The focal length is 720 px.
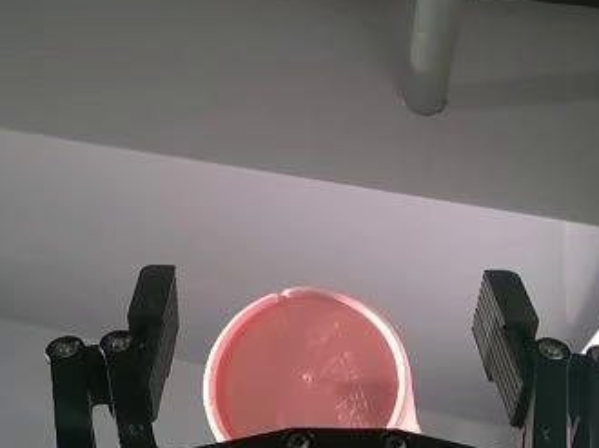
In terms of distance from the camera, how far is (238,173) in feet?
2.535

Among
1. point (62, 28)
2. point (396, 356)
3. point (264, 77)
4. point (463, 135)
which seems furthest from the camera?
point (62, 28)

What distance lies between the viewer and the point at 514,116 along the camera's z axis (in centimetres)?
81.4

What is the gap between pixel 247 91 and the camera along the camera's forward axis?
841 millimetres

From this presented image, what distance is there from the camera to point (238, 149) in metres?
0.782

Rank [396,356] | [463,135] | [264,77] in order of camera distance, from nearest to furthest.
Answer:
[396,356], [463,135], [264,77]

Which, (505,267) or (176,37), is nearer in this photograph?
(505,267)

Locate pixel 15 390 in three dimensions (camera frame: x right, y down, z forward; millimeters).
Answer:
(-466, 274, 1167)

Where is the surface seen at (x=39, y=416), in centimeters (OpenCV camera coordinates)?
(-41.7, 30.8, 114.2)

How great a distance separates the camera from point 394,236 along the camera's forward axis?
799mm

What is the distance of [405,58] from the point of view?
2.891ft

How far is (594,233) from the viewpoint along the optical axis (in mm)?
722

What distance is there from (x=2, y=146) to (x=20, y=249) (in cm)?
23.5

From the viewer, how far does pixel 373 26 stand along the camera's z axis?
0.920 metres

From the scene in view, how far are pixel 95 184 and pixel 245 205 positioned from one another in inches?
7.36

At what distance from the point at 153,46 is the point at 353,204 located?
340 mm

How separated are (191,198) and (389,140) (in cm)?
23.5

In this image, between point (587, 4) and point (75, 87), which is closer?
point (75, 87)

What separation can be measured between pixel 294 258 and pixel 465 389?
37.5 cm

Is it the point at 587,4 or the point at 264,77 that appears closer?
the point at 264,77

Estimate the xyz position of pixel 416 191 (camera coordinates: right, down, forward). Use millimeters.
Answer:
(121, -34, 746)

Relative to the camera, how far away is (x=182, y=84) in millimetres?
848
